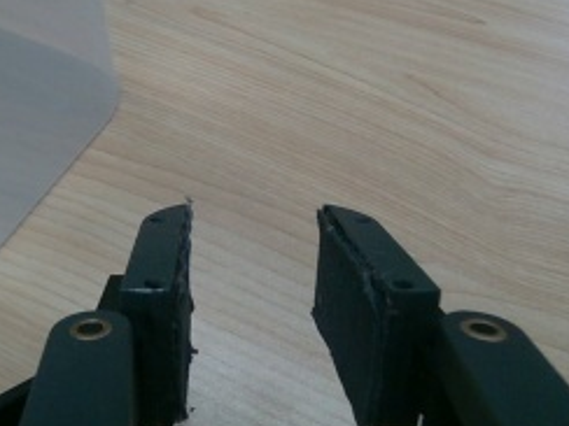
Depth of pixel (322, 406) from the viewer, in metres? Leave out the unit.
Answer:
0.165
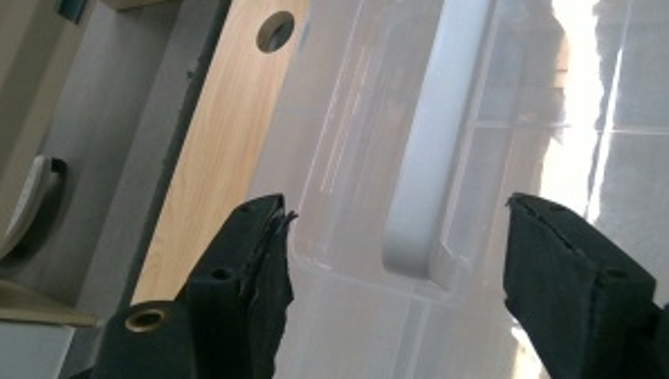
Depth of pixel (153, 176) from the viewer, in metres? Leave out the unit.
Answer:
1.542
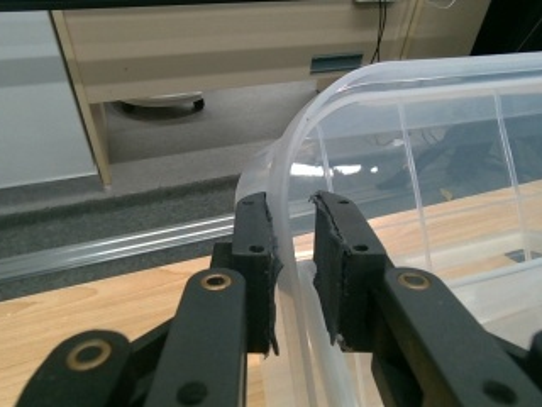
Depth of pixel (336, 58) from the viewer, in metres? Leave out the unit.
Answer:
1.361
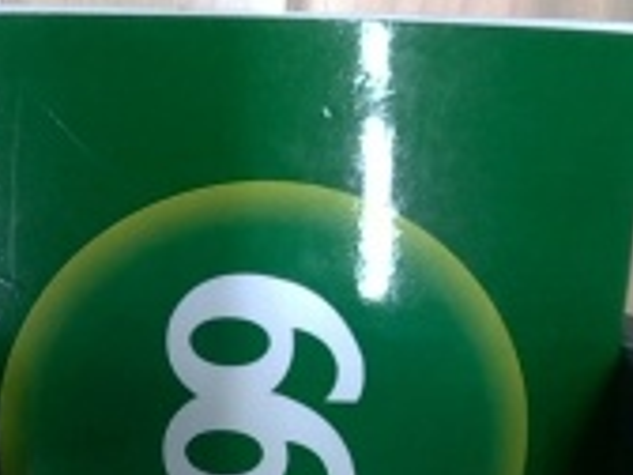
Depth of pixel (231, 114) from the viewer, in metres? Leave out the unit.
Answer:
0.078
